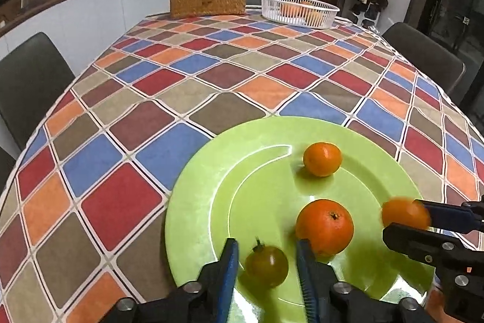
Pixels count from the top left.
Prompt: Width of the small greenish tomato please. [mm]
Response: 26

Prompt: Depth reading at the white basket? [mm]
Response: 506

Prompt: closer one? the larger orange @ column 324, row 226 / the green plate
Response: larger orange

